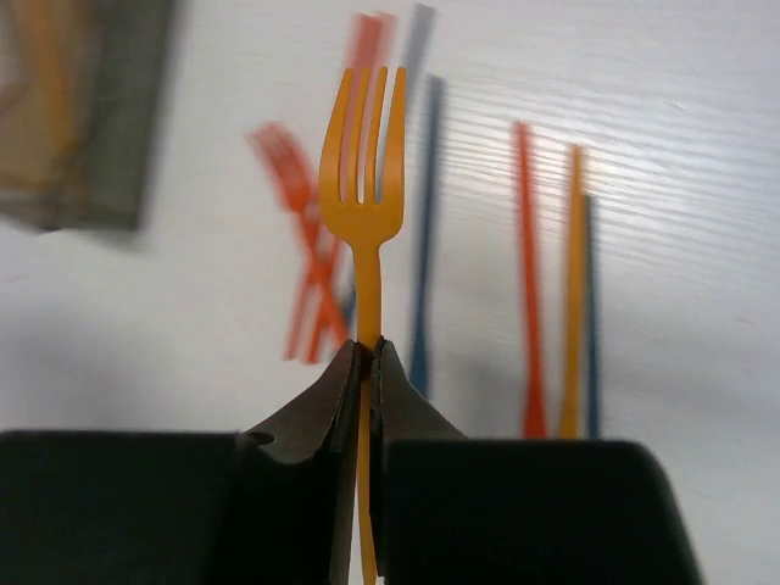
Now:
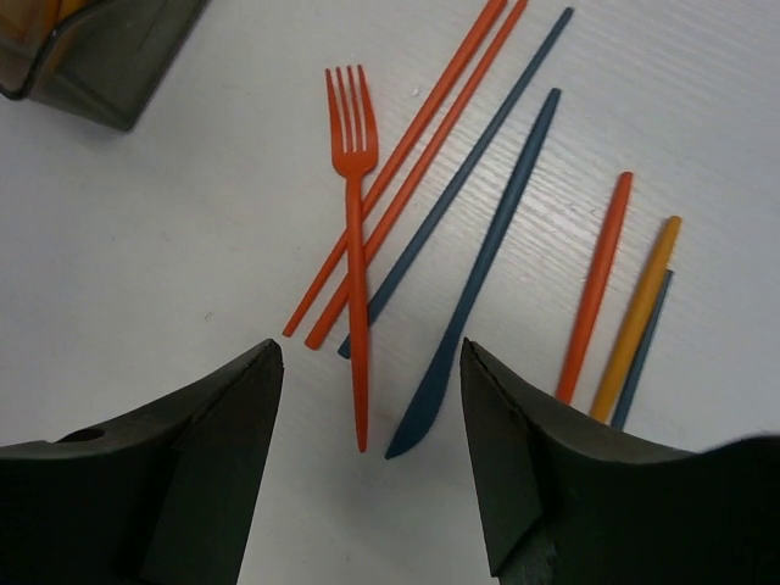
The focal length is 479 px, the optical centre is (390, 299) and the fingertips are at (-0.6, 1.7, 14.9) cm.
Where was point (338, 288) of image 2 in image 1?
[315, 315]
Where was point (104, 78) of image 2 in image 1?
[112, 195]
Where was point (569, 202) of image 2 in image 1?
[480, 167]
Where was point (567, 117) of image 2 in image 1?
[455, 95]
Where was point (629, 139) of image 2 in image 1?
[513, 92]
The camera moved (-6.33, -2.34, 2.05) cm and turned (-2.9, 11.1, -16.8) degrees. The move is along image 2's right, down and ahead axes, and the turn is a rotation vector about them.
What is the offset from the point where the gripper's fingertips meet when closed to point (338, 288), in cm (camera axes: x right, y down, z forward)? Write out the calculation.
In image 1: (315, 315)
Lens distortion: small
Corrected for the turn = (315, 315) rotated by (2.9, -11.1, 16.8) degrees = (219, 254)
Parallax in x = 219 − 338 = -119 px
Pixels from centre = 219 − 390 = -171 px
Depth = (focal length × move right − pixels from centre × move ahead) ÷ parallax = (479 × (-6.33) − (-171) × 2.05) ÷ (-119) = (-3032.07 − (-350.55)) ÷ (-119) = -2681.52 ÷ (-119) = 22.5 cm
Right of the camera = (x − centre x) × depth ÷ focal length = (338 − 390) × 22.5 ÷ 479 = -2.4 cm
Down from the camera = (y − centre y) × depth ÷ focal length = (288 − 299) × 22.5 ÷ 479 = -0.5 cm
Offset = (right, down, depth) − fingertips = (-2.4, -0.5, 22.5) − (-0.6, 1.7, 14.9) = (-1.8, -2.2, 7.6) cm
Between the fingers? no
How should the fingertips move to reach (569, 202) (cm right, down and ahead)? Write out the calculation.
In image 1: (480, 167)
Lens distortion: small
Corrected for the turn = (480, 167) rotated by (2.9, -11.1, 16.8) degrees = (425, 163)
Parallax in x = 425 − 569 = -144 px
Pixels from centre = 425 − 390 = 35 px
Depth = (focal length × move right − pixels from centre × move ahead) ÷ parallax = (479 × (-6.33) − 35 × 2.05) ÷ (-144) = (-3032.07 − 71.75) ÷ (-144) = -3103.82 ÷ (-144) = 21.6 cm
Right of the camera = (x − centre x) × depth ÷ focal length = (569 − 390) × 21.6 ÷ 479 = 8.1 cm
Down from the camera = (y − centre y) × depth ÷ focal length = (202 − 299) × 21.6 ÷ 479 = -4.4 cm
Offset = (right, down, depth) − fingertips = (8.1, -4.4, 21.6) − (-0.6, 1.7, 14.9) = (8.7, -6.1, 6.7) cm
Between the fingers? no
